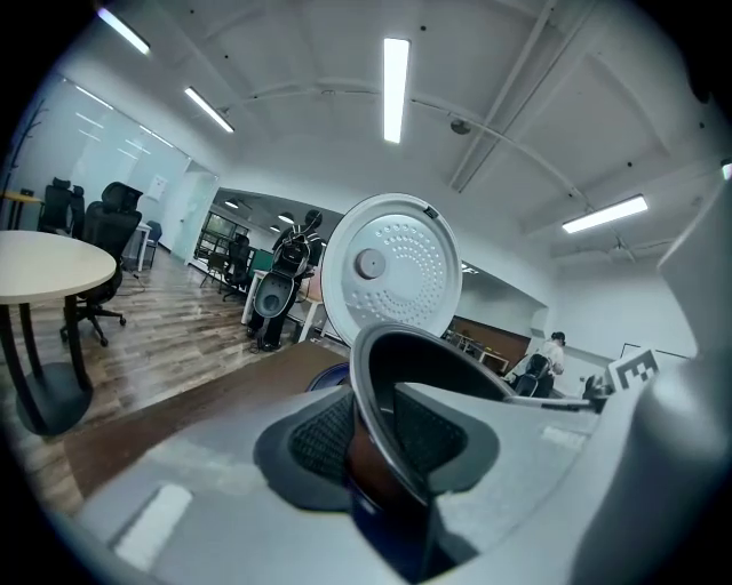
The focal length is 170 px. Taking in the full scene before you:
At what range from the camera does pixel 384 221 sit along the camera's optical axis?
23.9 centimetres

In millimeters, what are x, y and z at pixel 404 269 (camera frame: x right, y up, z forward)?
(50, 47, 267)

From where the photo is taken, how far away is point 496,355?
3578 mm

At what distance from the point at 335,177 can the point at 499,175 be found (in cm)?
276.9

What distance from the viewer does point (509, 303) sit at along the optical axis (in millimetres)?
4031

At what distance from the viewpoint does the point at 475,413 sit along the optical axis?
0.206 feet

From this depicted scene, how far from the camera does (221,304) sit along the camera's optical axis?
2156 mm

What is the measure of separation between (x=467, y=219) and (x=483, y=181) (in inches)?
28.36

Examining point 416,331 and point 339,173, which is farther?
point 339,173

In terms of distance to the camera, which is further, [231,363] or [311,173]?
[311,173]

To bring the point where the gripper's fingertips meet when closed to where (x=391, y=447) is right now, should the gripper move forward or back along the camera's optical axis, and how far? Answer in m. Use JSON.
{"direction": "back", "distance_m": 0.037}

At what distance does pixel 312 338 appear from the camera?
2504mm

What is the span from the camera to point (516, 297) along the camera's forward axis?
3818 mm

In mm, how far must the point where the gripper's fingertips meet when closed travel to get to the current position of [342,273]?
149

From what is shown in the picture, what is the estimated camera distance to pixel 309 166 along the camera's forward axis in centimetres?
279.3

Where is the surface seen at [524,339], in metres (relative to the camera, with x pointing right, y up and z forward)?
(3.484, -0.945, 3.152)

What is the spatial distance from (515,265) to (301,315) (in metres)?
3.99

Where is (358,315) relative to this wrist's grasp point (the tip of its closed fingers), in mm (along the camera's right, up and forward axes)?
(-28, 29, 133)

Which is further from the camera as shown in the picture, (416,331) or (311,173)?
(311,173)

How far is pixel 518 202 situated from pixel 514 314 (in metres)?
2.83

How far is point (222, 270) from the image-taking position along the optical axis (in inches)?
97.55

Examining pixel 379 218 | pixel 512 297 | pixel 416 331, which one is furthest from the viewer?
pixel 512 297

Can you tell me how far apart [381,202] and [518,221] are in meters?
3.92

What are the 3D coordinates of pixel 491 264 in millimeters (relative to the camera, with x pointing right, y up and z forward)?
(2100, 613, 2679)

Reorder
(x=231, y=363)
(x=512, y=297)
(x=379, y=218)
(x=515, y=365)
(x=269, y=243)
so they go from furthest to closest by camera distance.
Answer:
(x=269, y=243), (x=512, y=297), (x=515, y=365), (x=231, y=363), (x=379, y=218)

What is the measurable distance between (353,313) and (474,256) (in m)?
3.14

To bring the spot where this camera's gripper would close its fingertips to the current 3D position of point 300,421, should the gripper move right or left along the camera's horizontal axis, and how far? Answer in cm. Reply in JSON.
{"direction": "left", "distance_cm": 4.0}
